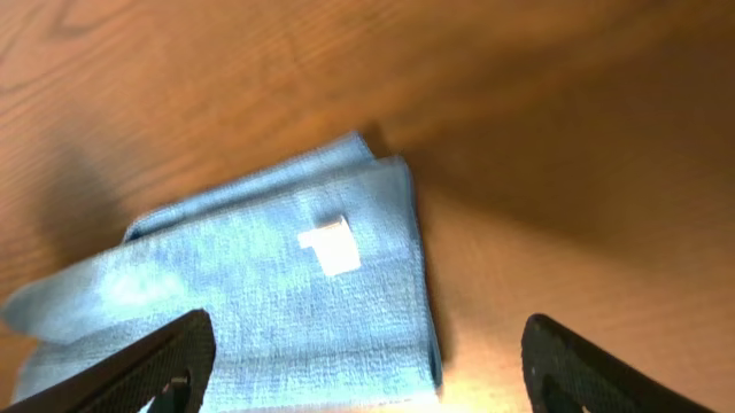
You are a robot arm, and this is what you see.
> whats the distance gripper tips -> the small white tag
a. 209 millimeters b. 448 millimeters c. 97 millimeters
c
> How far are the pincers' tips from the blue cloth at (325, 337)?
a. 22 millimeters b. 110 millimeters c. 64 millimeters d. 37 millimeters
b
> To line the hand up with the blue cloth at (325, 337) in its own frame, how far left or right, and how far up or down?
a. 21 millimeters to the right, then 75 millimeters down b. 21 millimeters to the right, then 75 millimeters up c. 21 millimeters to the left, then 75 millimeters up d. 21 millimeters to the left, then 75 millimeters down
d
